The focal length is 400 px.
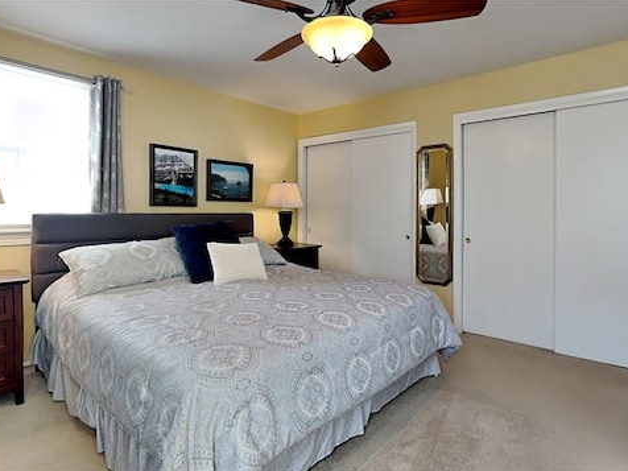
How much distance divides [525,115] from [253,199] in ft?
9.46

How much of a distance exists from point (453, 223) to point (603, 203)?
3.93 feet

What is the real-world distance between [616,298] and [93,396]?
3667mm

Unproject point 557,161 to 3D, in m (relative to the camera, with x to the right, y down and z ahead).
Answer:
(2.05, -0.62, 3.40)

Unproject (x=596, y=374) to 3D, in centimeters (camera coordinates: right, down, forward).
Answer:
(210, 103, 300)

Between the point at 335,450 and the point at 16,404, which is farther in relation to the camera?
the point at 16,404

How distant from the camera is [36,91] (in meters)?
2.93

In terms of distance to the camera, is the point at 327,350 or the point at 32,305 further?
the point at 32,305

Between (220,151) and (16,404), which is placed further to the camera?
(220,151)

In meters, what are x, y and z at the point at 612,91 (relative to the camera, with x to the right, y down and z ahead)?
(2.29, -1.11, 3.11)

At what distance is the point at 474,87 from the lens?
379 centimetres

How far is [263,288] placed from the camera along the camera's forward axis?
2588mm

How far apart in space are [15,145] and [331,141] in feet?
10.5

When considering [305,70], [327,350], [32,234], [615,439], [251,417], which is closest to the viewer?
[251,417]

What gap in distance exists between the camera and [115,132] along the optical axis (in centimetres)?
322

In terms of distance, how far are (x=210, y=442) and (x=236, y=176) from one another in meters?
3.46

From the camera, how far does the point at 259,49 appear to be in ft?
10.2

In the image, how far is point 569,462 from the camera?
1914 millimetres

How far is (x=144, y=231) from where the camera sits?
3.38 m

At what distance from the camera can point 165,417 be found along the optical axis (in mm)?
1360

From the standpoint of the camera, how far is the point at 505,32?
290 cm

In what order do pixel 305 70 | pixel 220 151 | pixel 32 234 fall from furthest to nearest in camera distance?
pixel 220 151 → pixel 305 70 → pixel 32 234

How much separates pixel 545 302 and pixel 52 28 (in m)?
4.47
